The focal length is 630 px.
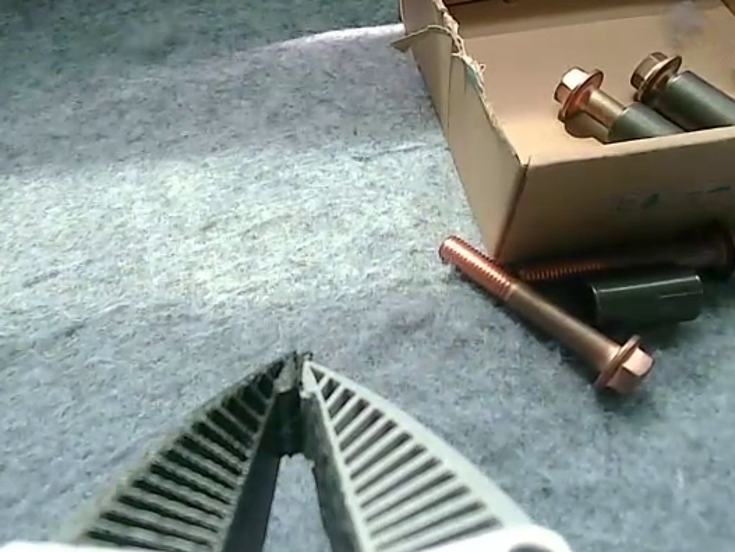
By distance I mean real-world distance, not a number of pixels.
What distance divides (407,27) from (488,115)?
0.370 feet

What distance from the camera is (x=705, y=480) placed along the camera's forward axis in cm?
18.0

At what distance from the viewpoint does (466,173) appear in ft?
0.749

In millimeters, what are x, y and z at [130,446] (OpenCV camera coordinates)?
(-70, 51, 185)

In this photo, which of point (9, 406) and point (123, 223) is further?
point (123, 223)

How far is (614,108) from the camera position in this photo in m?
0.242

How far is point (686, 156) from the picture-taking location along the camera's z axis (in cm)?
18.7

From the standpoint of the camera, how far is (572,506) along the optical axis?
176 mm

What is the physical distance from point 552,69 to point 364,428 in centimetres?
21.7

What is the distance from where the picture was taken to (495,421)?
0.189 m

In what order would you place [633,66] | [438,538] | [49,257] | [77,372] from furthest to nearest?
[633,66]
[49,257]
[77,372]
[438,538]

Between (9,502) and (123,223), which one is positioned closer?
(9,502)

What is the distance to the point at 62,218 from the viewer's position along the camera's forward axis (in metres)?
0.234

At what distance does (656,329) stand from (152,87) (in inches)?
8.76

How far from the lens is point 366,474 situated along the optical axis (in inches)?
3.69

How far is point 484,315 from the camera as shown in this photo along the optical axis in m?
0.208

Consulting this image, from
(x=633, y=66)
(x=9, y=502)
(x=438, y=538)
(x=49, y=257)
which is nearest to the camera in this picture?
(x=438, y=538)

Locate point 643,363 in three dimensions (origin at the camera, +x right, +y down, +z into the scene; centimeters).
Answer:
(7.8, 2.5, 18.3)

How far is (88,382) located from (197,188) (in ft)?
0.274

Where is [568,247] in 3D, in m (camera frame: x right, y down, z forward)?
(0.068, -0.010, 0.216)

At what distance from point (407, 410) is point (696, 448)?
3.23 inches

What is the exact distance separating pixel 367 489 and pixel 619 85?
0.231 m
